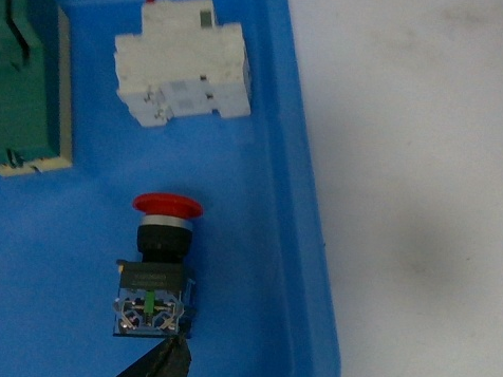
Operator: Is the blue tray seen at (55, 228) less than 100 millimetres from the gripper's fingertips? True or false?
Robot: false
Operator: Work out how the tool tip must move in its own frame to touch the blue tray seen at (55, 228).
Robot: 165 millimetres left / 46 millimetres down / 148 millimetres forward
